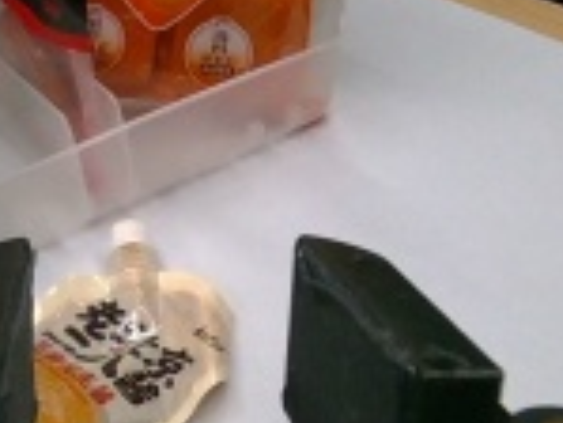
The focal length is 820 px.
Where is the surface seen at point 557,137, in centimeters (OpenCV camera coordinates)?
(13.3, -3.6, 45.2)

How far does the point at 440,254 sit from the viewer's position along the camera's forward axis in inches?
14.98

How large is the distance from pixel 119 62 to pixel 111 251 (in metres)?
0.127

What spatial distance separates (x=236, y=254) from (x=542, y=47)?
25.2 centimetres

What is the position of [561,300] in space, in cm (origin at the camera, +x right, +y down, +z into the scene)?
(10.8, 3.6, 35.9)

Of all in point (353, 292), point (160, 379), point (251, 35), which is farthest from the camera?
point (251, 35)

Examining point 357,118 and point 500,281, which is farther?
point 357,118

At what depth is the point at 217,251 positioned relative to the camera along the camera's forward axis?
0.381 meters

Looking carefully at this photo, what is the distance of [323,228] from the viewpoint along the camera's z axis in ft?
1.291

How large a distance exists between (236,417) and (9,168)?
0.209 meters

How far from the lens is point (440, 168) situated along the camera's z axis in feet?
1.421

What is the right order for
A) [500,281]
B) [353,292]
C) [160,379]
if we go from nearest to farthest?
[353,292], [160,379], [500,281]

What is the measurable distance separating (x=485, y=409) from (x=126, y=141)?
1.024ft

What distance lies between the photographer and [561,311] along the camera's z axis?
0.354 metres

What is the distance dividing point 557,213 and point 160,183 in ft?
0.592

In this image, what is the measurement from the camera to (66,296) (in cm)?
34.4

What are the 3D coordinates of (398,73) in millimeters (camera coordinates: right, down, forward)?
(64, -79, 505)

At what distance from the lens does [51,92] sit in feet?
1.234

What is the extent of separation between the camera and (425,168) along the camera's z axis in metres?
0.431

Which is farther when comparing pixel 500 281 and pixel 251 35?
pixel 251 35

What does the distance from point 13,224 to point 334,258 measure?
0.288 meters

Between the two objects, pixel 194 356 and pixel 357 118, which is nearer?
pixel 194 356

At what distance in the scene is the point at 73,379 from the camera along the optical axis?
296 mm
